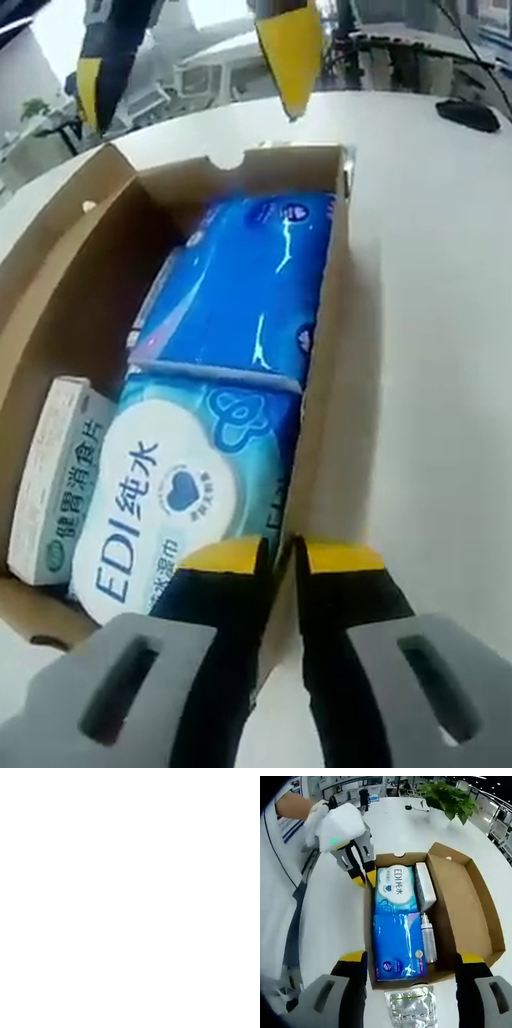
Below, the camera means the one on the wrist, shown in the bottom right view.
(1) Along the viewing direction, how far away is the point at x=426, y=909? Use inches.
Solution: Its depth is about 10.1 inches.
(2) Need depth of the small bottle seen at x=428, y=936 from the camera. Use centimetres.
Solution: 22.0 centimetres from the camera.
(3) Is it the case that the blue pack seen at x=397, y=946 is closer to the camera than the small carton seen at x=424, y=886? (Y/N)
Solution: Y
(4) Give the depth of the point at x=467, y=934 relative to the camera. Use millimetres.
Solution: 170 millimetres from the camera.
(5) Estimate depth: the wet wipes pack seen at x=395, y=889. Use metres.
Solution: About 0.244 metres from the camera.
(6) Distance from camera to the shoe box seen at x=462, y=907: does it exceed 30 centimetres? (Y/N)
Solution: N
